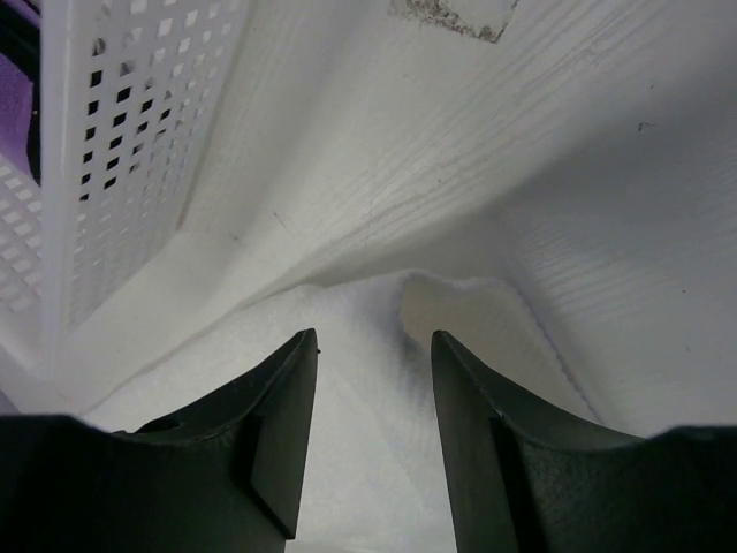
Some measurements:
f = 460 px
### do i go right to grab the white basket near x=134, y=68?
no

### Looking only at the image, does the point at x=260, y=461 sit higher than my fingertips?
no

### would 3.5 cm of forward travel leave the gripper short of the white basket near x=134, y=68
yes

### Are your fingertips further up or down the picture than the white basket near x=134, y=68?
down

